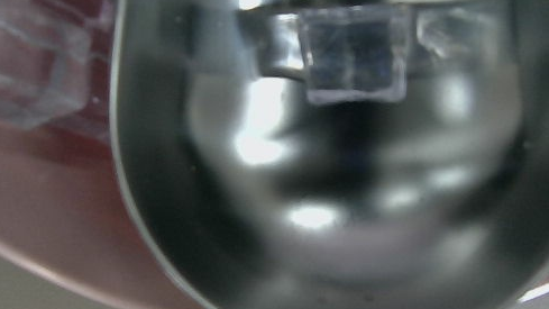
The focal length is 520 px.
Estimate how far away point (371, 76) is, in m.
0.120
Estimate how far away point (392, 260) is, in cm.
11.4
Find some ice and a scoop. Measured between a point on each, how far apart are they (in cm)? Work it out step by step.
Ice: at (356, 46), depth ≈ 12.0 cm
Scoop: at (353, 217), depth ≈ 11.6 cm
Gap in the image plane ≈ 3.9 cm
Depth gap = 12.0 − 11.6 = 0.4 cm
Distance = √(gap in the image plane² + depth gap²) = √(3.9² + 0.4²) = 3.9 cm
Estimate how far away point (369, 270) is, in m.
0.113
